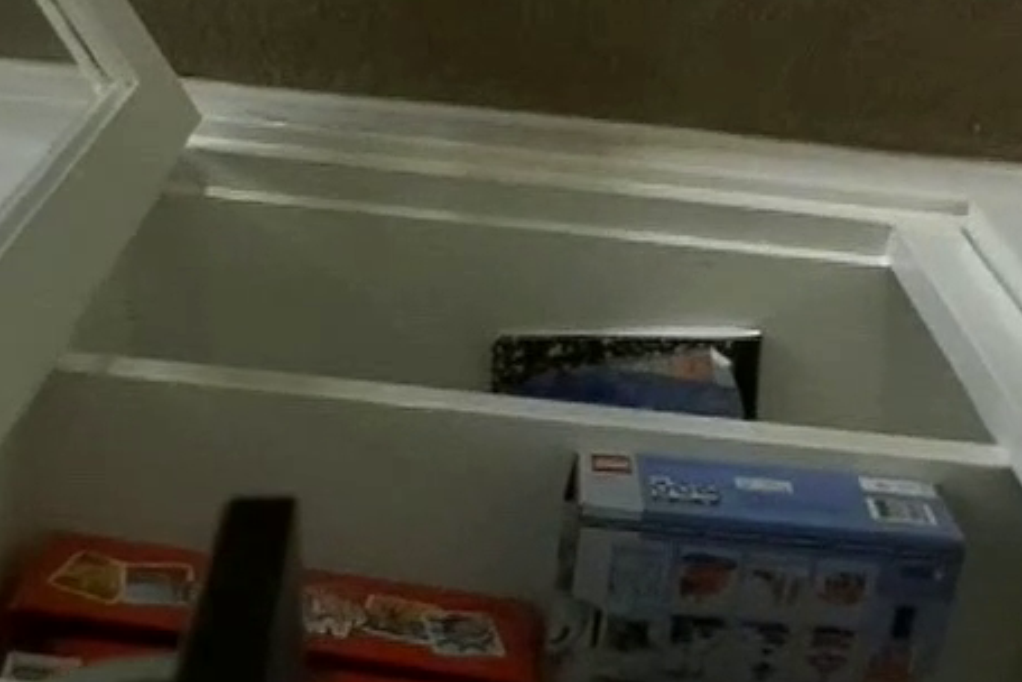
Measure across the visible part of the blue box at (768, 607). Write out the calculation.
Actual size ≈ 19.7 cm
Opposite edges: (564, 589), (943, 623)
Apparent size = √((943 - 564)² + (623 - 589)²) = 381 px
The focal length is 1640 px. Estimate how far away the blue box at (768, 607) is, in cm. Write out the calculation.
Depth = focal length · actual size / apparent size = 1640 · 19.7 / 381 = 84.8 cm
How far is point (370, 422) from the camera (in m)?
0.881
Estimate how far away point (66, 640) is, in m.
0.841
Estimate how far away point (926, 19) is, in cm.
119.5
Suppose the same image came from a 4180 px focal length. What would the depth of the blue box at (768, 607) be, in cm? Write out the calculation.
Depth = focal length · actual size / apparent size = 4180 · 19.7 / 381 = 216.1 cm
